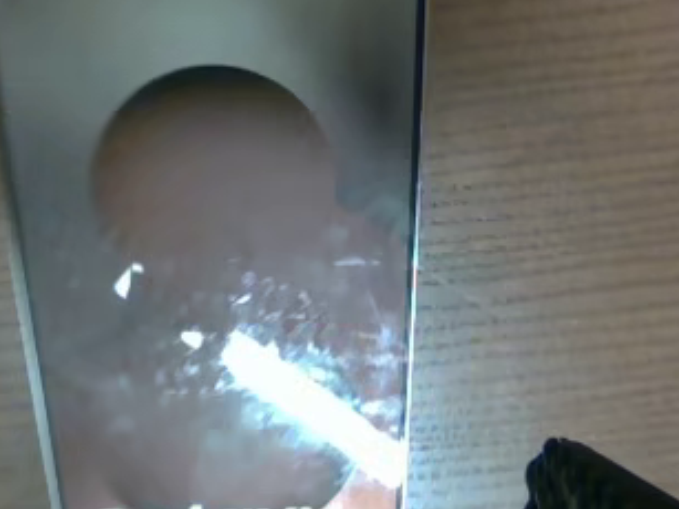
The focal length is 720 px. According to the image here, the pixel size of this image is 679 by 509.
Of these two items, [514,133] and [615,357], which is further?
[615,357]

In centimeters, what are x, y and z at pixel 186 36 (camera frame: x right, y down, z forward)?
(-2.6, -3.7, 12.0)

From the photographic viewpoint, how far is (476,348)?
6.61 inches

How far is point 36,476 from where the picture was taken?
158 mm

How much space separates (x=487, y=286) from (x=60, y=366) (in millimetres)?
92

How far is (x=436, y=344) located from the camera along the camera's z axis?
16.6cm

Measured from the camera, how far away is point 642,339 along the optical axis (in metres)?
0.18

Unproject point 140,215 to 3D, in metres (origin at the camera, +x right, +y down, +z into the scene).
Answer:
(-0.037, -0.007, 0.131)

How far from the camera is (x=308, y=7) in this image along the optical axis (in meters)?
0.12

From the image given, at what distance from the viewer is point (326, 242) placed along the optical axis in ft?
0.46

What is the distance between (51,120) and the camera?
0.12 metres

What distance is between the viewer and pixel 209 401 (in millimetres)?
149

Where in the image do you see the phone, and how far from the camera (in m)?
(204,226), 0.135 m

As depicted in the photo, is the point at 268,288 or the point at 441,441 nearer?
the point at 268,288

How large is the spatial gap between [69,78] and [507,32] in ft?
0.27

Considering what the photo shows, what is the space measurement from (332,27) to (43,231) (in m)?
0.06

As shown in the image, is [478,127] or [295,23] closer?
[295,23]

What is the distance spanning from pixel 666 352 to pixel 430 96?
0.280ft
